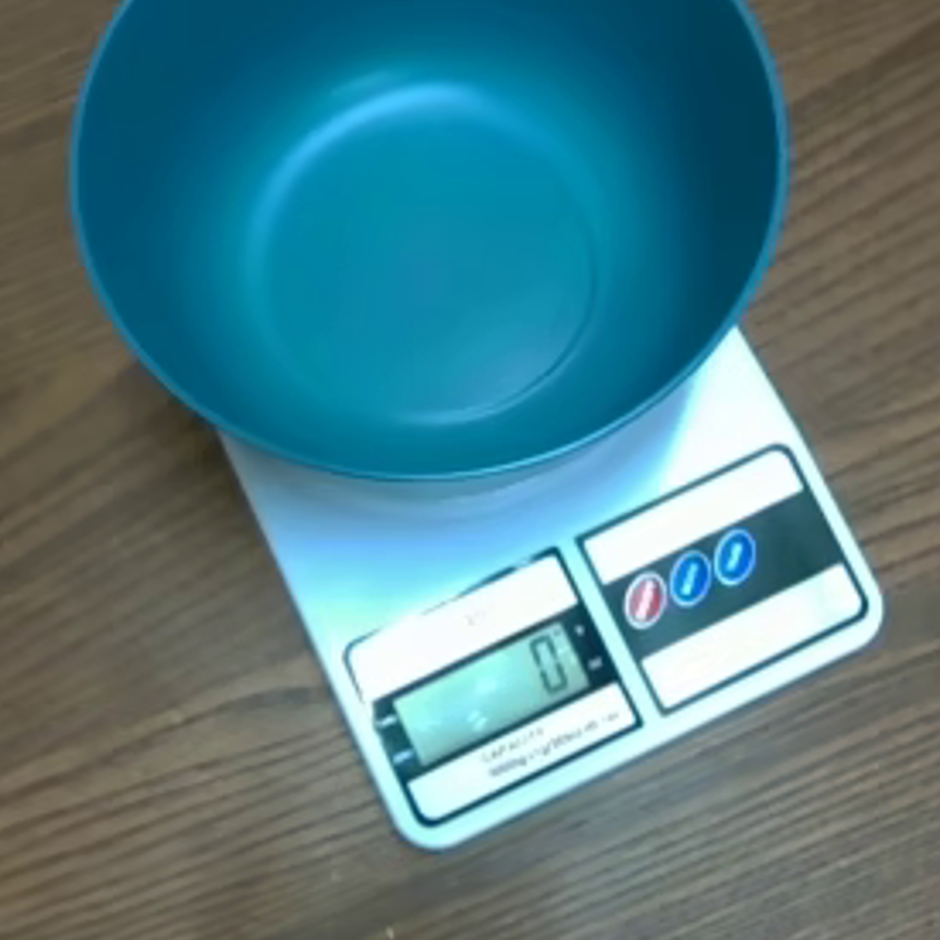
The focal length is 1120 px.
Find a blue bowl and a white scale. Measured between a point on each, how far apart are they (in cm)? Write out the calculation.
Blue bowl: at (428, 162), depth ≈ 32.5 cm
White scale: at (558, 610), depth ≈ 31.3 cm
Difference in the image plane ≈ 13.5 cm
Depth difference = 32.5 − 31.3 = 1.2 cm
Total distance = √(difference in the image plane² + depth difference²) = √(13.5² + 1.2²) = 13.6 cm
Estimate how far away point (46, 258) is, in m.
0.368
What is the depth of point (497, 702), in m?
0.309
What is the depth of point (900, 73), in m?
0.374
